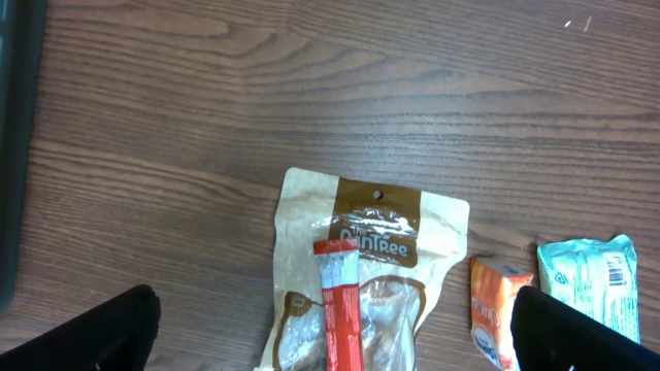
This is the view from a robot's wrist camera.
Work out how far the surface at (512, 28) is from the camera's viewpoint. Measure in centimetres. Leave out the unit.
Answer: 27.5
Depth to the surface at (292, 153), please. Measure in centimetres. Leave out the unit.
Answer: 27.7
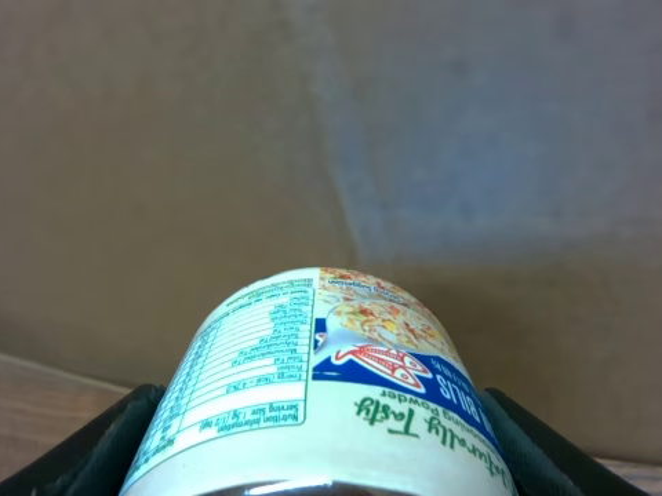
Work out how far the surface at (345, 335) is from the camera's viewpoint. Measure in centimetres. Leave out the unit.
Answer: 7.7
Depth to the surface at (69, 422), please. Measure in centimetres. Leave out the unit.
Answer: 32.8
